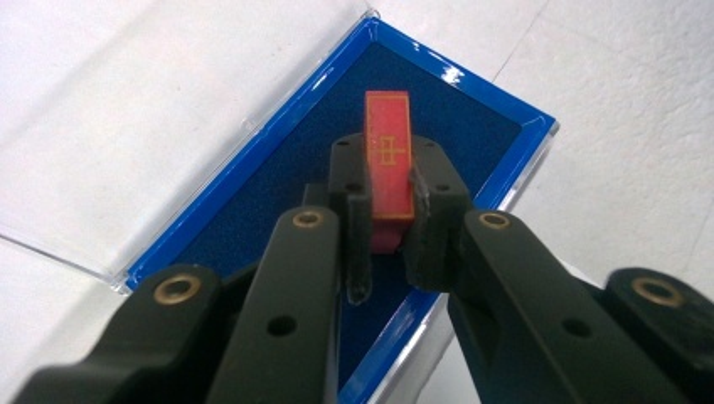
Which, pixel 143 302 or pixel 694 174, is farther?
pixel 694 174

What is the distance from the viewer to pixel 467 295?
8.2 cm

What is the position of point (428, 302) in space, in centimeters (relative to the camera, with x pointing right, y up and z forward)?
(2.2, -3.0, 11.0)

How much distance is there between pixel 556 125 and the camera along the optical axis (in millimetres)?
129

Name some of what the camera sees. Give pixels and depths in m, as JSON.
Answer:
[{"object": "open case", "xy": [278, 177], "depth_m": 0.127}, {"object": "small red block", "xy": [388, 159], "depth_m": 0.100}]

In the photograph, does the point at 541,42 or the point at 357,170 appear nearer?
the point at 357,170

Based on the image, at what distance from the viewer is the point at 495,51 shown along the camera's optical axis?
158mm

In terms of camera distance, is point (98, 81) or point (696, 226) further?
point (98, 81)

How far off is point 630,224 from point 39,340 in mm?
212

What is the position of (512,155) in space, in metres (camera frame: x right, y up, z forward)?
(0.053, 0.016, 0.125)

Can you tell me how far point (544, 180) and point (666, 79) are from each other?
0.073m

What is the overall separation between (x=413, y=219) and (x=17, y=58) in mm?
195

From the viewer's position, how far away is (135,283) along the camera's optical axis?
0.113m

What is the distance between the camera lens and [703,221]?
13.0 centimetres

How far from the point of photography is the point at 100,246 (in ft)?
0.445

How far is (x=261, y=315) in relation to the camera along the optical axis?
0.055 m

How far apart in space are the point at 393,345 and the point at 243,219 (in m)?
0.062

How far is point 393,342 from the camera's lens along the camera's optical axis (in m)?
0.107
